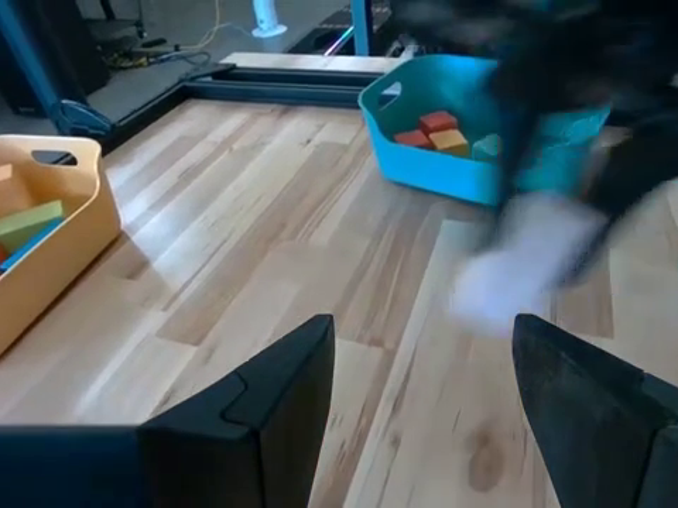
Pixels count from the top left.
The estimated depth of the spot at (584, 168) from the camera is 344 millimetres.
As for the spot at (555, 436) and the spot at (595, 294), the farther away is the spot at (595, 294).
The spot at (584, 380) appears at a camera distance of 72 millimetres.
